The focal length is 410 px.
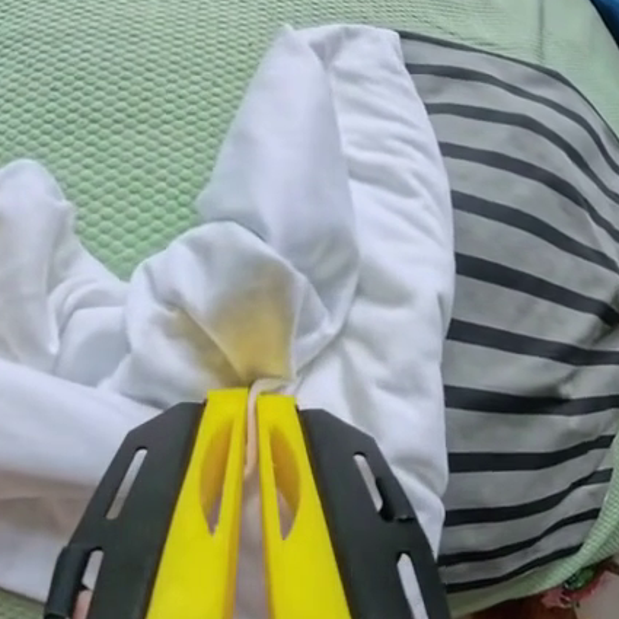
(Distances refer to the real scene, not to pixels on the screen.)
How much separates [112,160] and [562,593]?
3.541 feet

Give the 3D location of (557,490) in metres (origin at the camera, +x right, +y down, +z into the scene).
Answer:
(0.187, 0.121, 0.250)

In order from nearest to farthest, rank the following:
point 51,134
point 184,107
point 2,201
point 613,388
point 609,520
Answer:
point 2,201 → point 51,134 → point 184,107 → point 613,388 → point 609,520

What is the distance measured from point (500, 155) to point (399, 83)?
0.243ft

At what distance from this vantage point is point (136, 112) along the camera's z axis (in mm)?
210

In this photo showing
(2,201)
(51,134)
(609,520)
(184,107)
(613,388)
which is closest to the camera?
(2,201)

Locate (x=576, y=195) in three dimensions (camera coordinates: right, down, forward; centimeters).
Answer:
(18.5, -8.7, 25.3)

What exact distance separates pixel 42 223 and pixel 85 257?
0.088 feet

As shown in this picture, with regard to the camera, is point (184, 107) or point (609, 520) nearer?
point (184, 107)

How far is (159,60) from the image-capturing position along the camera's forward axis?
221mm

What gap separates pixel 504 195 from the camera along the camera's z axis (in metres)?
0.233

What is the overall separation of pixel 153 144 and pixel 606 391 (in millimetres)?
360

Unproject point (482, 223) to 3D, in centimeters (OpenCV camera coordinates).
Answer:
(9.9, -5.2, 22.7)

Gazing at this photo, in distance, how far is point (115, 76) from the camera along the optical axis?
209 millimetres

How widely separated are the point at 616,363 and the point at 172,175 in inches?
13.95

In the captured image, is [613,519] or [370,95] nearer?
[370,95]

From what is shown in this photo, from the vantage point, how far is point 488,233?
227 millimetres

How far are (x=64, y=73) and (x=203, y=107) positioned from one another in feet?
0.283

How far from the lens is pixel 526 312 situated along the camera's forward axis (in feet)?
0.751

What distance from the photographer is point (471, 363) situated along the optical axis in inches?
8.47

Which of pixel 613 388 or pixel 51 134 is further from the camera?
pixel 613 388

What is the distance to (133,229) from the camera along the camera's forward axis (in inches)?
7.83

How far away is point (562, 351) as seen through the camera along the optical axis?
0.229 meters
